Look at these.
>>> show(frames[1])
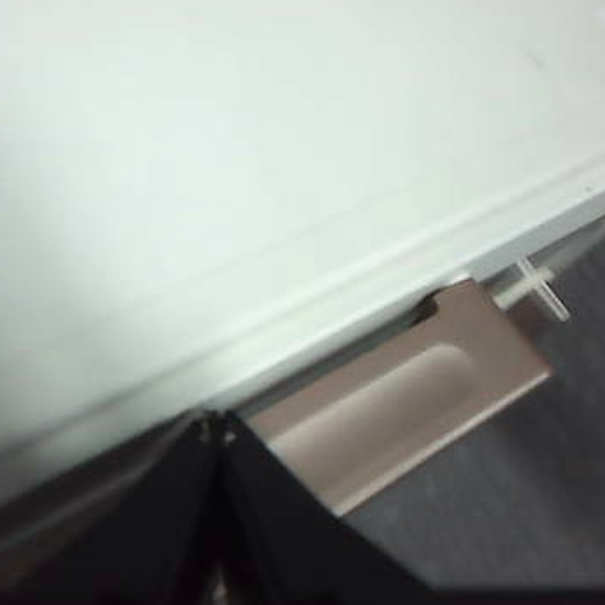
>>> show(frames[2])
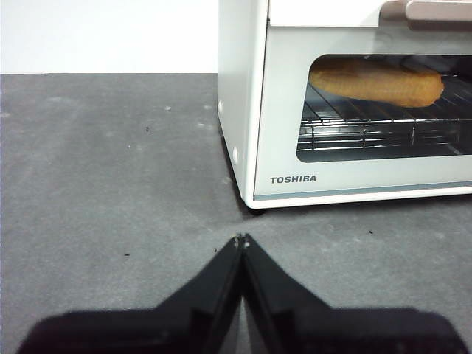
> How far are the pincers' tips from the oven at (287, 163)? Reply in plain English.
It measures 6.4 inches.
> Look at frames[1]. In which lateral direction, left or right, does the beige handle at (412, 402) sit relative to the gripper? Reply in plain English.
right
